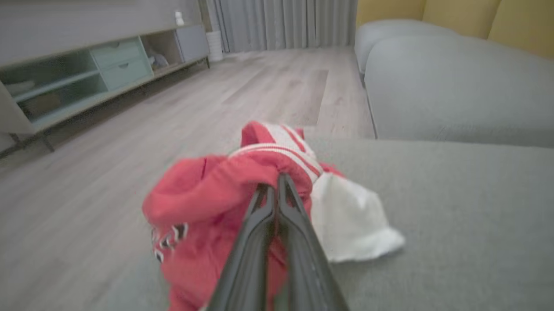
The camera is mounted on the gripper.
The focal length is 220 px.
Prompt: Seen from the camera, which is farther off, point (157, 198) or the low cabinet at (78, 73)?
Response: the low cabinet at (78, 73)

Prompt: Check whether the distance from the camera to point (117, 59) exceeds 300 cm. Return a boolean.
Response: false

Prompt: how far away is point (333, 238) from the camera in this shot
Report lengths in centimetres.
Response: 16 cm

